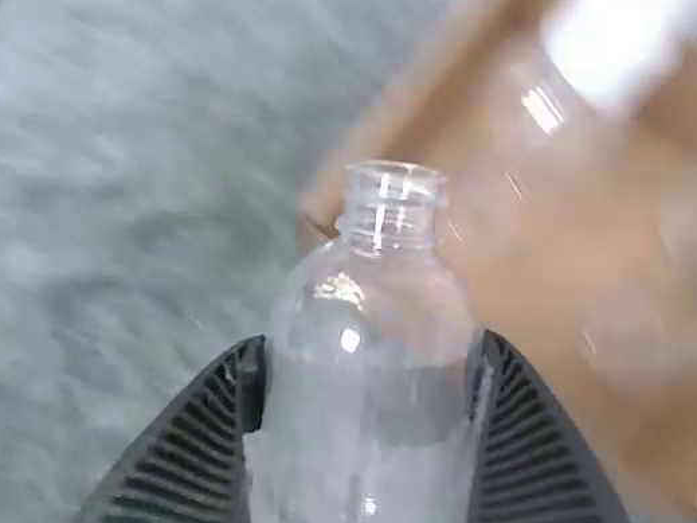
1. Ranking the spot at pixel column 505, row 266 and the spot at pixel column 664, row 467 by distance from the camera, which comes out farther? Return JSON.
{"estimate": "spot at pixel column 505, row 266"}
2. The spot at pixel column 62, row 299 is how far from the spot at pixel column 137, row 237 (centimetres)? Return JSON.
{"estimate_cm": 3.5}
3. depth of the spot at pixel column 666, row 426
[centimetres] Return JSON.
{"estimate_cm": 23.2}
4. The spot at pixel column 666, row 426 to the spot at pixel column 505, row 266, how far (centimetres)? Return JSON.
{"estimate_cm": 8.9}
5. Checking: how far is the spot at pixel column 580, row 300 from my camera right now (centimetres)? Return JSON.
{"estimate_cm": 25.0}
6. depth of the spot at pixel column 62, row 299
[centimetres] Return JSON.
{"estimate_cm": 23.7}
7. depth of the spot at pixel column 270, row 61
[centimetres] Return JSON.
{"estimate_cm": 28.1}
